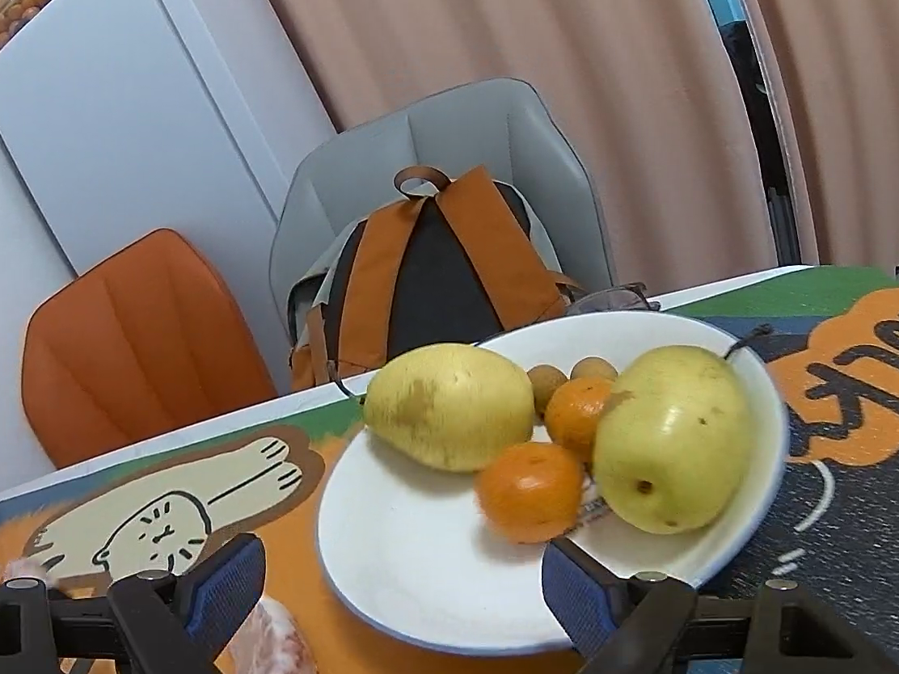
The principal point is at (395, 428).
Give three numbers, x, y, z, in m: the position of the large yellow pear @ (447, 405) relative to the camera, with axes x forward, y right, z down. (0.268, 0.021, 0.001)
